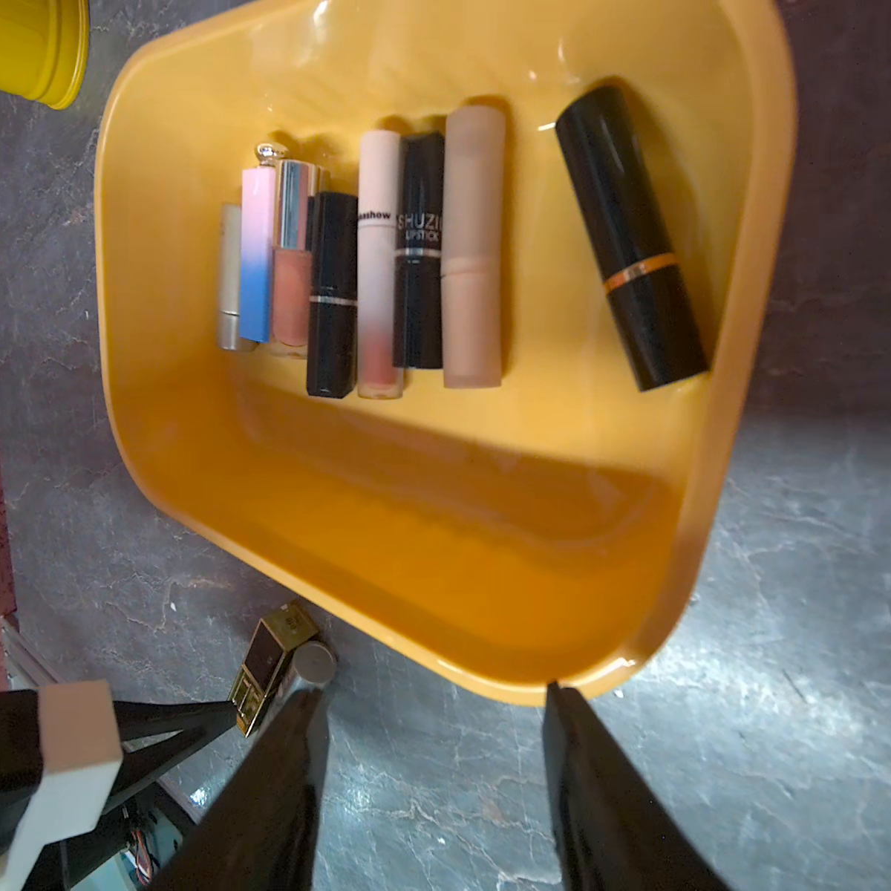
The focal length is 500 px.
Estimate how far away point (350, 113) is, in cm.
19.2
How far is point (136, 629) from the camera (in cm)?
39.8
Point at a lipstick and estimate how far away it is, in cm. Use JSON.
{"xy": [644, 286], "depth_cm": 13.7}
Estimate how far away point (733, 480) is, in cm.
15.0
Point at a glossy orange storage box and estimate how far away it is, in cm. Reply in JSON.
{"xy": [491, 524], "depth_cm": 19.4}
